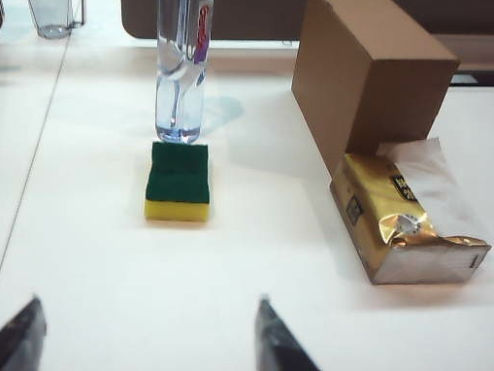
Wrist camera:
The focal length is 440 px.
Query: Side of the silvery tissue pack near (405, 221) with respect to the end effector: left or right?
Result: right
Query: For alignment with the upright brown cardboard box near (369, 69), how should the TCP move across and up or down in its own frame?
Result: right: 18.5 centimeters, down: 7.6 centimeters
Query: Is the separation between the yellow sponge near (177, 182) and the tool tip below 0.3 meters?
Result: no
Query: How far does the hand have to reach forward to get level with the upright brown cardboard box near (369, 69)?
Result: 36.3 centimeters
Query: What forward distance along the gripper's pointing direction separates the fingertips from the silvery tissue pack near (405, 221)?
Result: 26.2 centimeters
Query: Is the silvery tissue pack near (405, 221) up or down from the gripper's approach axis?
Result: down
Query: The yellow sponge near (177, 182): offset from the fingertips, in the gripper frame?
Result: left: 1.1 centimeters, down: 20.2 centimeters, forward: 34.4 centimeters
